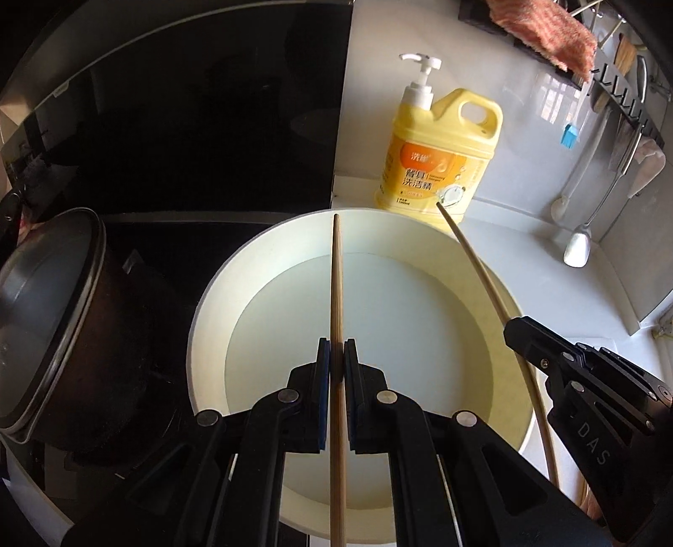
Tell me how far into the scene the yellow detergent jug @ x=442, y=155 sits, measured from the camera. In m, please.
0.260 metres
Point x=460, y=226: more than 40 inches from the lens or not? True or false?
false
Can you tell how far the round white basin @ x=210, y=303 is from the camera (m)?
0.182 metres
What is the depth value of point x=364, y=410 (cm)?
7.4 centimetres
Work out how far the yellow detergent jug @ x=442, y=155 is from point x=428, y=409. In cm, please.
27.2 centimetres
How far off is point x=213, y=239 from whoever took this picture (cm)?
32.3 centimetres
